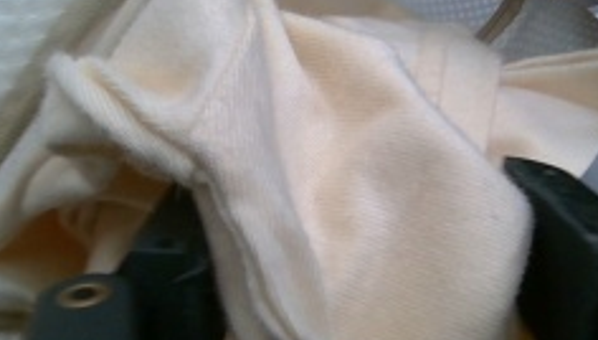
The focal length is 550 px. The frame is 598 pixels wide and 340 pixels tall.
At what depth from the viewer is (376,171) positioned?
0.299 ft

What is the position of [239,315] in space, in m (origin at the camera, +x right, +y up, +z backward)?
(-0.009, -0.021, -0.080)

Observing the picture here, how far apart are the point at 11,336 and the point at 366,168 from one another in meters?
0.115

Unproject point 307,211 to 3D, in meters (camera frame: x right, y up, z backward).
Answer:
(0.002, -0.007, -0.090)

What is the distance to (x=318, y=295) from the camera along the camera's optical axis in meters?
0.079

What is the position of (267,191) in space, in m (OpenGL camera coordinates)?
(-0.005, -0.003, -0.082)

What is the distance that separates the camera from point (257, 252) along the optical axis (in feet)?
0.256

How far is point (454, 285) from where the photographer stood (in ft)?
0.261

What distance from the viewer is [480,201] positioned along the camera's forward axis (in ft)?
0.274

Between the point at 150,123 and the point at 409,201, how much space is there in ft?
0.136

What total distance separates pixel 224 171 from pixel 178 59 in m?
0.021

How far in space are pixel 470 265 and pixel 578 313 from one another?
0.052 ft

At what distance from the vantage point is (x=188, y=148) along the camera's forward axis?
0.081 m

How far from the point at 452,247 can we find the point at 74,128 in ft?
0.204

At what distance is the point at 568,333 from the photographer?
7.6cm

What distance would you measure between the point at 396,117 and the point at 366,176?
1.1cm

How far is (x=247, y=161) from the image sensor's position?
0.267 ft

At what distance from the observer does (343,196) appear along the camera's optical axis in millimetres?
91
